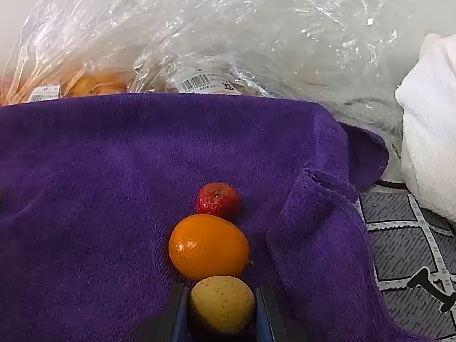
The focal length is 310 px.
(1) Hey, quick question: would the small yellow fruit at (x=222, y=303) be too wide for the gripper if the fingers open to 1.1 centimeters? Return a boolean.
Solution: True
(2) Someone wants to drag the small yellow fruit at (x=222, y=303) to the purple towel at (x=95, y=174). Do they drag it right or left in the picture?
Solution: Left
(3) with the purple towel at (x=95, y=174) as reference, is the small yellow fruit at (x=222, y=303) up or down in the image
Solution: Down
(4) To get to the small red fruit at (x=218, y=200), which way along the depth axis does the small yellow fruit at (x=222, y=303) move, closer to the camera or farther from it?
Solution: Farther
(5) Measured against the small red fruit at (x=218, y=200), does the purple towel at (x=95, y=174) sit left or right in the frame?
Solution: Left
(6) To land on the small yellow fruit at (x=222, y=303), should the small red fruit at (x=218, y=200) move up or down on screen?
Solution: Down
